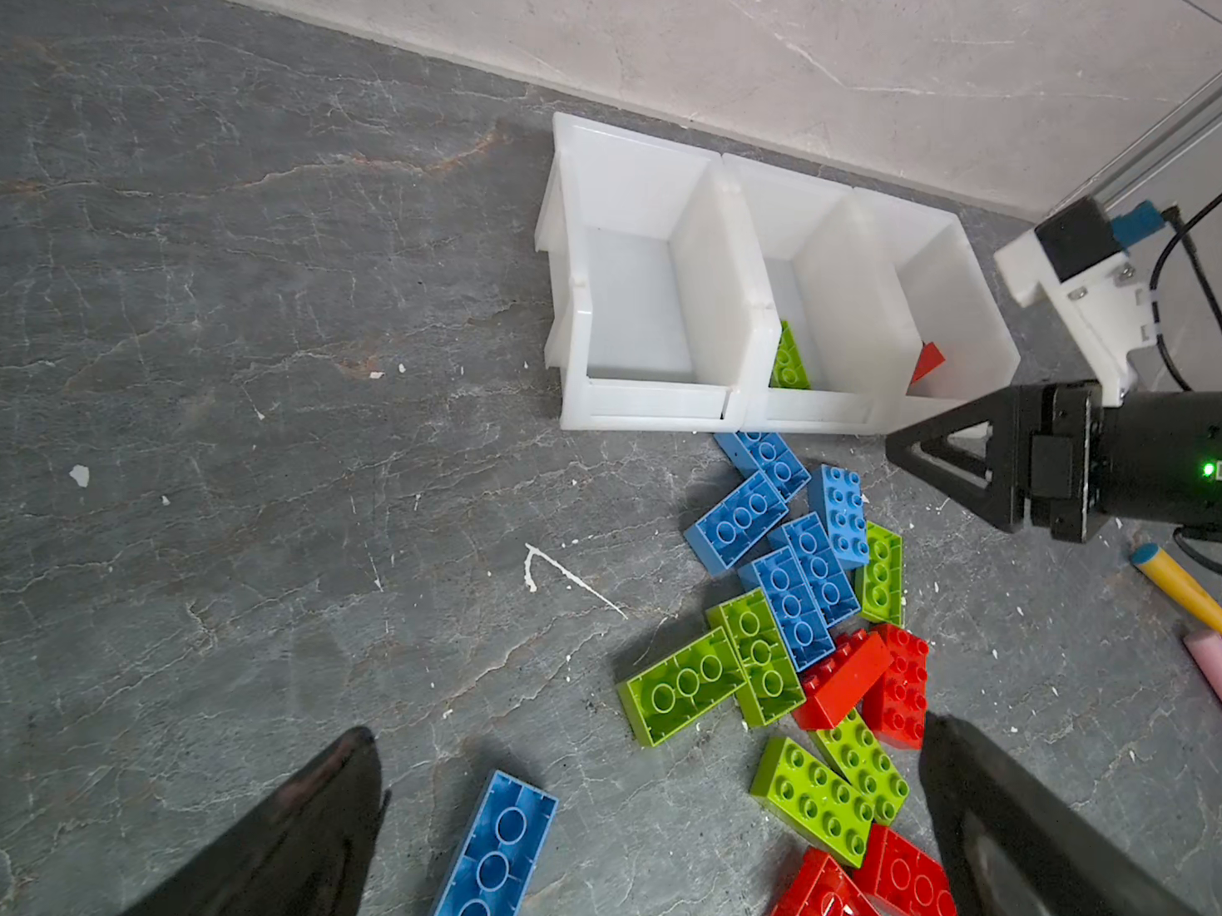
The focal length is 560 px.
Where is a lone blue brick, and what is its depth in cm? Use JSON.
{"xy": [489, 868], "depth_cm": 23.9}
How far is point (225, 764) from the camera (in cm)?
23.2
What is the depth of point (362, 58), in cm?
40.7
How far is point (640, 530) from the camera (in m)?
0.345
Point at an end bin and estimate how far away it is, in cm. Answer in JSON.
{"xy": [978, 314], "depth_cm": 46.4}
